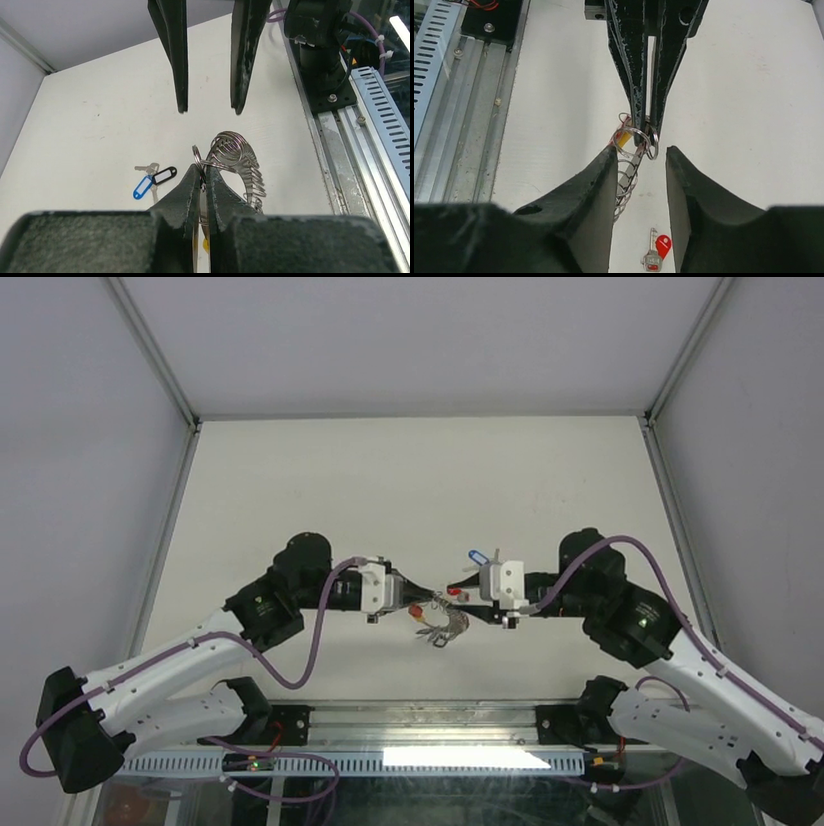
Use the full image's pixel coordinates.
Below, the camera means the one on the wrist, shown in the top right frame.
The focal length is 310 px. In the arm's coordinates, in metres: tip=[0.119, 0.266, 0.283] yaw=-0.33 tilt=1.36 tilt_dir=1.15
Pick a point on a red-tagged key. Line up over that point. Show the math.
Red-tagged key: at (659, 249)
Spot straight below the gripper: (562, 221)
Offset right in the picture ≈ 0.127 m
Offset up in the picture ≈ -0.029 m
Picture right, in the arm's axes = (cos(yaw), sin(yaw)) = (cos(-0.33), sin(-0.33)) = (0.946, -0.324)
Picture up, in the arm's axes = (-sin(yaw), cos(yaw)) = (0.324, 0.946)
Move = offset right × picture right + offset up × picture up = 0.127 × (0.946, -0.324) + (-0.029) × (0.324, 0.946) = (0.111, -0.069) m
Goal = tip + move = (0.119, 0.266) + (0.111, -0.069) = (0.230, 0.197) m
Distance to move = √(0.111² + (-0.069)²) = 0.131 m
Lined up before the move (within 0.02 m)? 0.131 ≥ 0.02, so no
